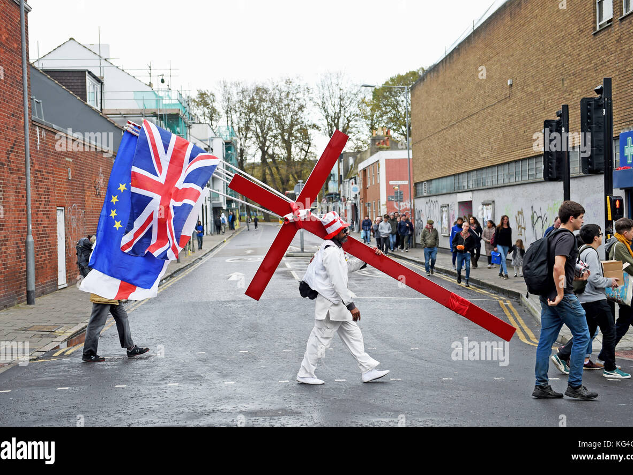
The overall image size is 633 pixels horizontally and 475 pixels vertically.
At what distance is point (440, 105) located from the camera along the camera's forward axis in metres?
29.9

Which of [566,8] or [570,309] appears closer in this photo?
[570,309]

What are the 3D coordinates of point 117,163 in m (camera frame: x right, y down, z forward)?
(-1.98, -0.74, 6.19)

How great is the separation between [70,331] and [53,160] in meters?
7.72

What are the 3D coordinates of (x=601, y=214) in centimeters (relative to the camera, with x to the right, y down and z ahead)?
(723, -58, 1568)

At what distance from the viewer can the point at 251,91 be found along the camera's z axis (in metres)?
58.5

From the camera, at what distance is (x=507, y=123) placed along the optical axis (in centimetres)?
2219

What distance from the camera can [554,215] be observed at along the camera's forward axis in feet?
59.9

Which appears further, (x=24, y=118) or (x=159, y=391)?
(x=24, y=118)

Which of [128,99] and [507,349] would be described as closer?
[507,349]

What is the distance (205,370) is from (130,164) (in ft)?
8.53

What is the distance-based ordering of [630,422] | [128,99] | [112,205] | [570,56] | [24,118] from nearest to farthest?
[630,422]
[112,205]
[24,118]
[570,56]
[128,99]

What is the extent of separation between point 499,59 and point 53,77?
18540 millimetres

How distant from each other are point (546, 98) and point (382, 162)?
90.0ft

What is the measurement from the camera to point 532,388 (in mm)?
6304

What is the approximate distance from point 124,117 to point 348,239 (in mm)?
33298

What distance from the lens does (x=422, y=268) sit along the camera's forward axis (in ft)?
70.8

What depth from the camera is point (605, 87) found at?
33.1 ft

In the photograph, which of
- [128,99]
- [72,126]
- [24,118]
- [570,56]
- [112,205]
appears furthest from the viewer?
[128,99]

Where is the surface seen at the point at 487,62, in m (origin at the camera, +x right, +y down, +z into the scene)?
(6.59, -6.75, 23.85)

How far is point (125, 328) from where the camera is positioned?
820 centimetres

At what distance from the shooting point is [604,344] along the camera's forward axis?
22.4 feet

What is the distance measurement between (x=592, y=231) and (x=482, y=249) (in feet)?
60.7
